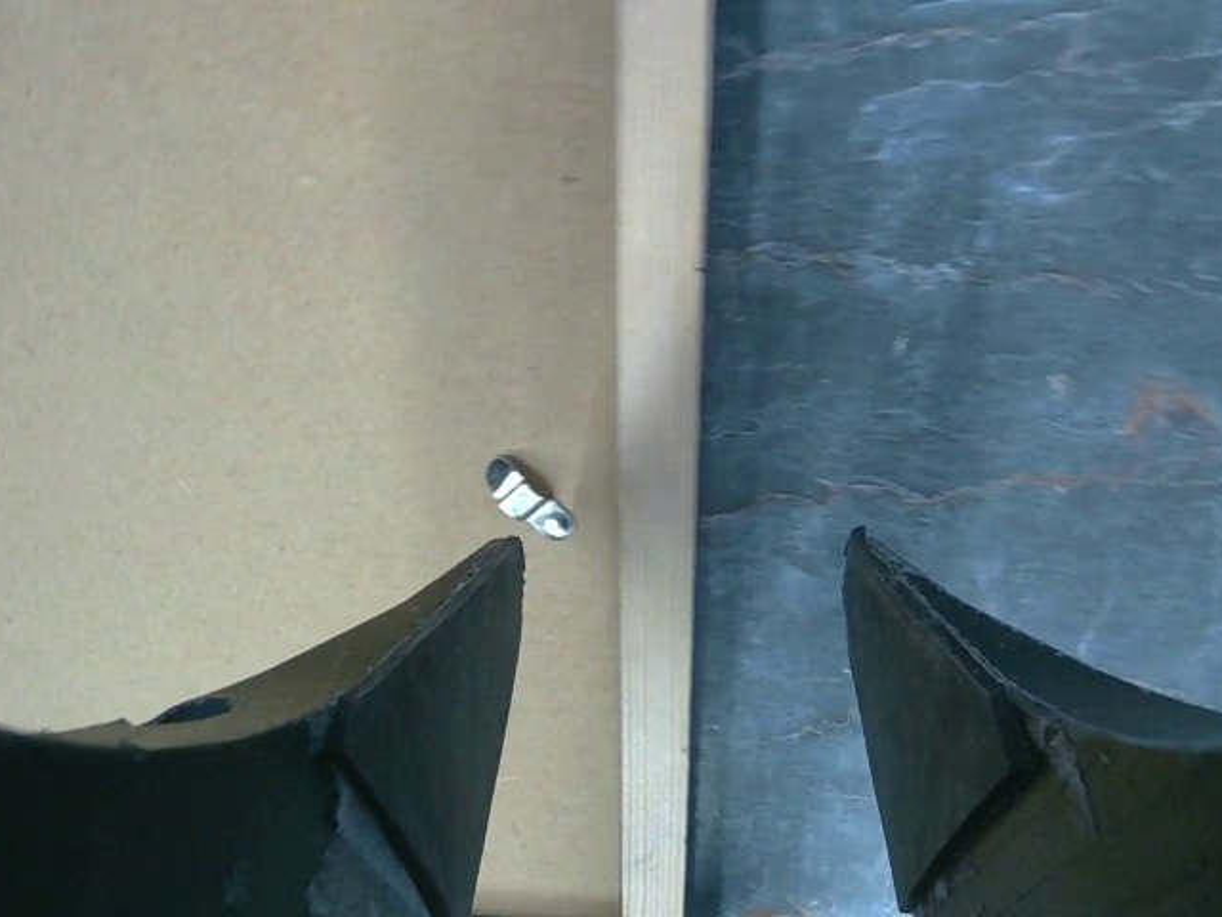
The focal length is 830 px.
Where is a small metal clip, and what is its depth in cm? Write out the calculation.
Location: (535, 507)
Endpoints: (488, 467), (566, 537)
Size in the image = sqrt((566 - 488)**2 + (537 - 467)**2) = 105 px
Real size ~ 2.3 cm
Depth = focal length * real size / size in the image = 830 * 2.3 / 105 = 18.2 cm
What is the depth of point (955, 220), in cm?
15.6
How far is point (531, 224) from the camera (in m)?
0.161
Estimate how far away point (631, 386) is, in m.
0.164
